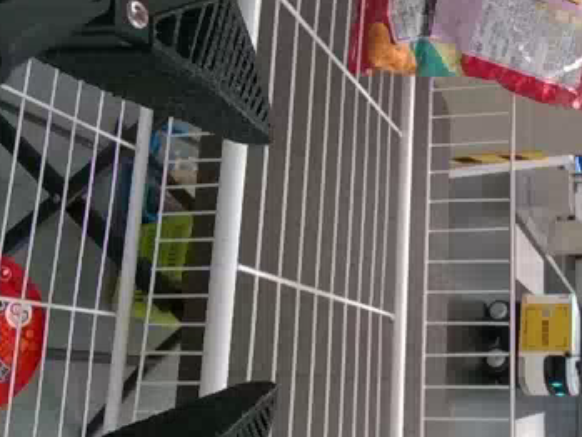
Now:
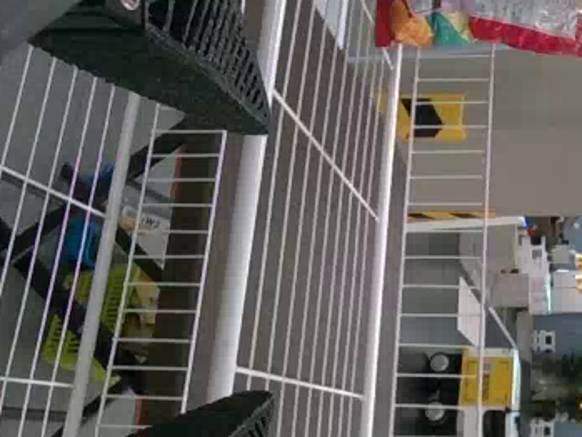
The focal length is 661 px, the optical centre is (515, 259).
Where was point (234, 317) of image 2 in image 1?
[232, 212]
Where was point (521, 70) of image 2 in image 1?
out of view
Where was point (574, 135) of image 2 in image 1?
out of view
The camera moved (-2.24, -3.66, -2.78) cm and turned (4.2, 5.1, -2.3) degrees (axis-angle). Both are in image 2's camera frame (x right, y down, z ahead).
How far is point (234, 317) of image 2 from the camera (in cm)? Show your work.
Same point in image 1: (232, 212)
Lens distortion: small
Without the rotation = (232, 212) rotated by (-4.2, -5.1, 2.3) degrees = (162, 247)
Parallax in x = 162 - 234 = -72 px
Pixels from centre = 162 - 515 = -353 px
Depth = (focal length · move right - pixels from centre · move ahead) / parallax = (661 · (-2.24) - (-353) · (-2.78)) / (-72) = (-1480.64 - 981.34) / (-72) = -2461.98 / (-72) = 34.2 cm
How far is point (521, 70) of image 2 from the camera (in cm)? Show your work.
Same point in image 1: out of view, so can't triangulate
Depth by eye ≈ 179.9 cm
